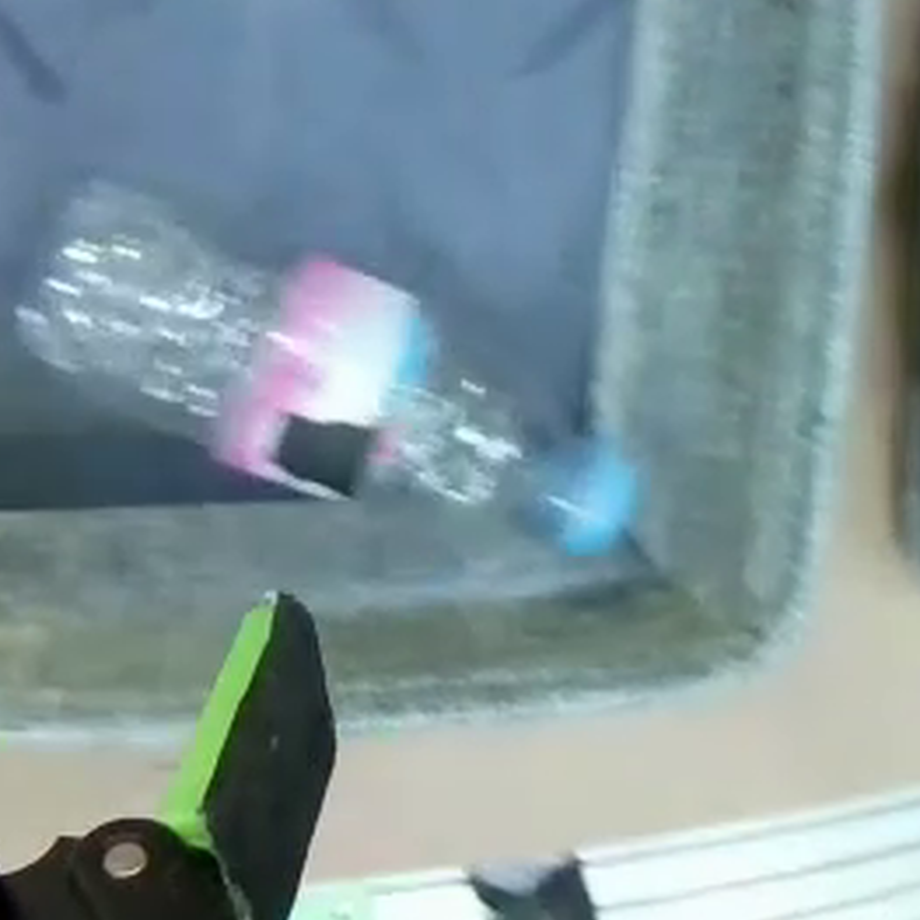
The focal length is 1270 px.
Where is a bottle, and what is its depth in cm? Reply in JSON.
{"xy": [313, 379], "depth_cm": 30.2}
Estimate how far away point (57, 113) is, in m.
0.316
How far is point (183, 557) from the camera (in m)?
0.345
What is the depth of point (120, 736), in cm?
27.2
